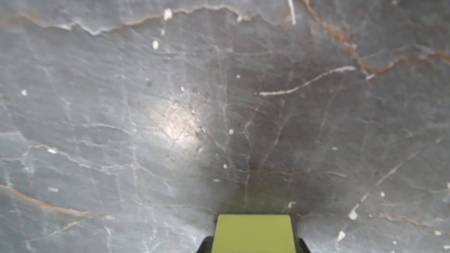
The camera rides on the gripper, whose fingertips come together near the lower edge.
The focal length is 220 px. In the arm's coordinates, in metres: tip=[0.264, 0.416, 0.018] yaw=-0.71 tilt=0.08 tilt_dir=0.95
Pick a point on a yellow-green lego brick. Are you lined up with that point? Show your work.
Yellow-green lego brick: pixel (254, 232)
Spot straight below the gripper: (258, 247)
Gap right in the image ≈ -0.002 m
Gap up in the image ≈ 0.011 m
Image right, in the arm's axes = (cos(yaw), sin(yaw)) = (cos(-0.71), sin(-0.71)) = (0.758, -0.652)
Image up, in the arm's axes = (-sin(yaw), cos(yaw)) = (0.652, 0.758)
Move = gap right × image right + gap up × image up = -0.002 × (0.758, -0.652) + 0.011 × (0.652, 0.758) = (0.006, 0.010) m
Target = tip + move = (0.264, 0.416) + (0.006, 0.010) = (0.270, 0.426) m
Distance to move = √(0.006² + 0.010²) = 0.012 m
Lined up (within 0.02 m)? 0.012 < 0.02, so yes
